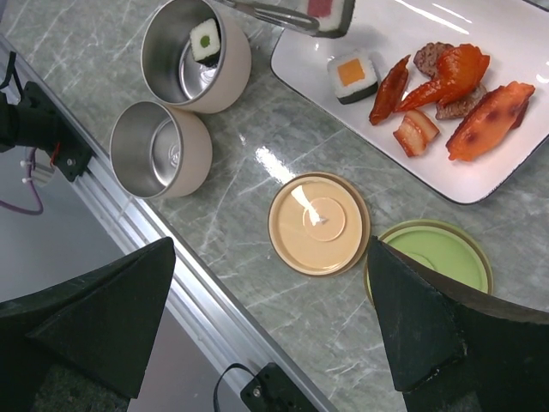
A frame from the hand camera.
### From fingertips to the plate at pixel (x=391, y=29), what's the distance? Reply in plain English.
The straight-line distance between the gripper tips and the plate at pixel (x=391, y=29) is 10.8in.

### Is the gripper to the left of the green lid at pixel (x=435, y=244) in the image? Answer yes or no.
Yes

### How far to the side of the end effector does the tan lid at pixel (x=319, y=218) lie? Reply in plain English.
Compared with the fingertips, the tan lid at pixel (x=319, y=218) sits off to the side by 1.8in right.

